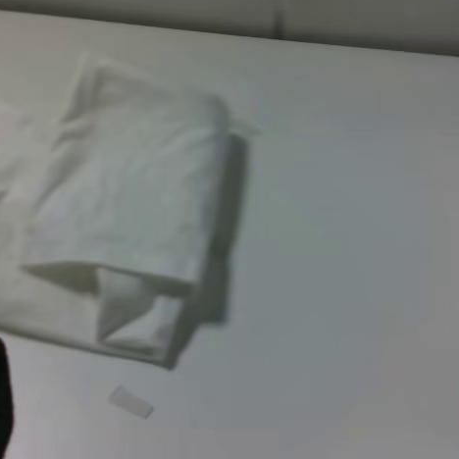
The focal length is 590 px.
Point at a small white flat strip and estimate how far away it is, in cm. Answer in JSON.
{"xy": [129, 403], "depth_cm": 35.5}
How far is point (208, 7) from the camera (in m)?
0.669
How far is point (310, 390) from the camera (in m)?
0.349
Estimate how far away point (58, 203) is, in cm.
45.6
